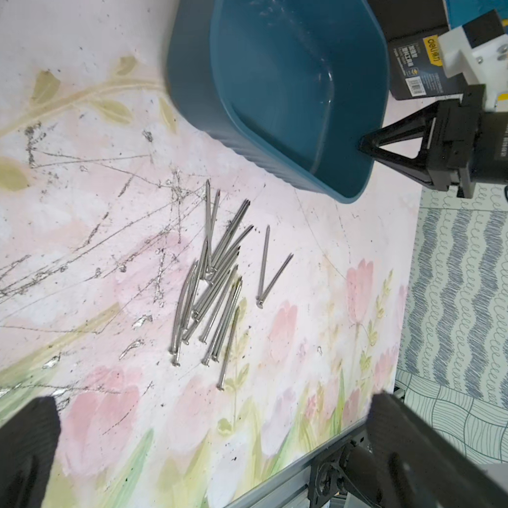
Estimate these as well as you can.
distance from fingertips to the nail at (x=237, y=307) (cm)? Round it. Just the number.
=> 23
